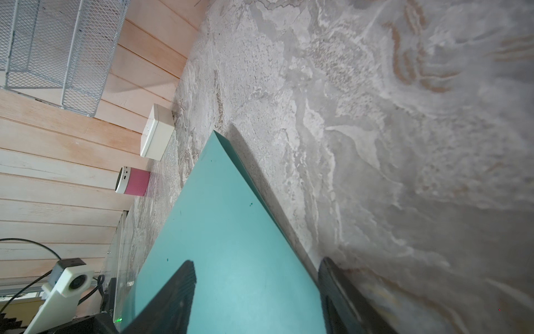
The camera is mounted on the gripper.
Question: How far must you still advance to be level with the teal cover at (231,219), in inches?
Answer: 2.5 inches.

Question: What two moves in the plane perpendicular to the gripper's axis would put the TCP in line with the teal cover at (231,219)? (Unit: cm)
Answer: You'd move 1.8 centimetres to the left and 2.7 centimetres down.

